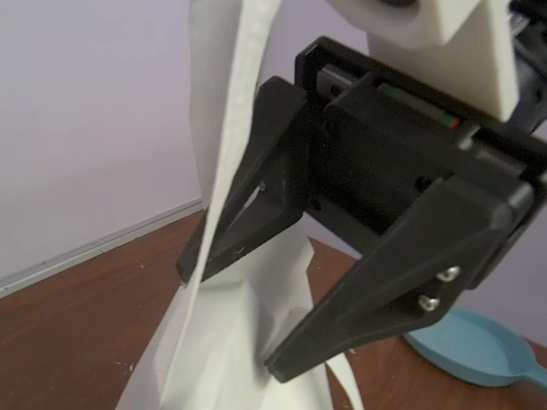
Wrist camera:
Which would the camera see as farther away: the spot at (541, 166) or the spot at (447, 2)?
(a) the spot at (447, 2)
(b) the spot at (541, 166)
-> (b)
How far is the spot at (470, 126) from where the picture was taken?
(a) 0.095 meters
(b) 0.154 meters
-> (b)
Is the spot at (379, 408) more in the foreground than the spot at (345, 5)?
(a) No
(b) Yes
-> (a)
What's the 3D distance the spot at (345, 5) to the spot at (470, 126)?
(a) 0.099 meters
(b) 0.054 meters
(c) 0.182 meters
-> (b)
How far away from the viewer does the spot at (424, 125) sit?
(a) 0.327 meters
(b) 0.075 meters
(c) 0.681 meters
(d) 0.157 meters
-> (d)
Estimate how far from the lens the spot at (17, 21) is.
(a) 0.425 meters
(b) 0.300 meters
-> (a)
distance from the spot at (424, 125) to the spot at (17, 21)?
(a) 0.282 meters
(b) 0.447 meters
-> (b)
